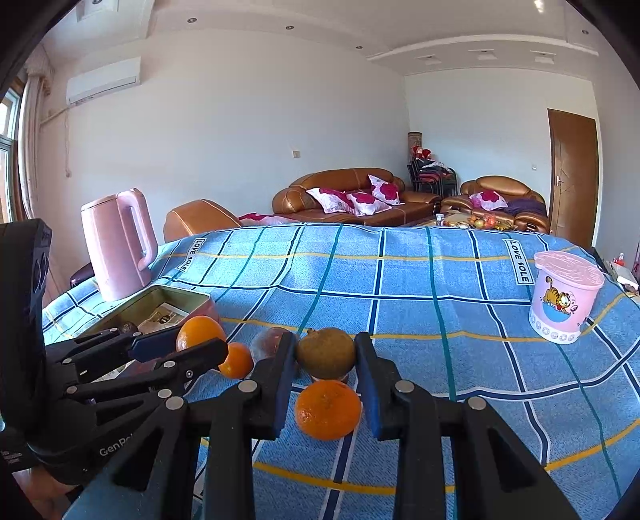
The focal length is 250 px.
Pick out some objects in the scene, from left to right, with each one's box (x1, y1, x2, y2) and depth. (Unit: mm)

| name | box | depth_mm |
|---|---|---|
| brown leather sofa | [163, 199, 242, 243] | 1191 |
| pink white pillow | [238, 213, 298, 226] | 1566 |
| brown leather sofa | [272, 168, 441, 227] | 2409 |
| pink white pillow | [306, 188, 355, 214] | 2307 |
| pink white pillow | [347, 192, 391, 217] | 2472 |
| pink white pillow | [368, 175, 401, 205] | 2887 |
| brown leather sofa | [440, 176, 549, 234] | 2562 |
| pink white pillow | [469, 190, 508, 211] | 2533 |

